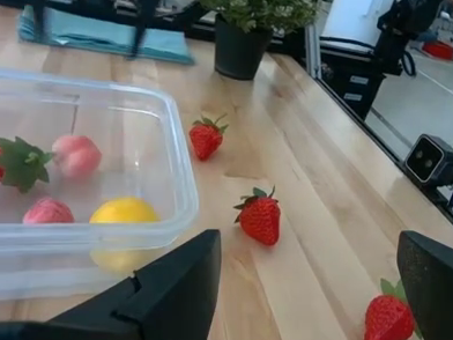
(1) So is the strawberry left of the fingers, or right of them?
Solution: left
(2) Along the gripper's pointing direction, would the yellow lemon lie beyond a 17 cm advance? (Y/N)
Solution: N
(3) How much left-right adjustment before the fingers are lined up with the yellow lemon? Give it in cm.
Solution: left: 10.3 cm
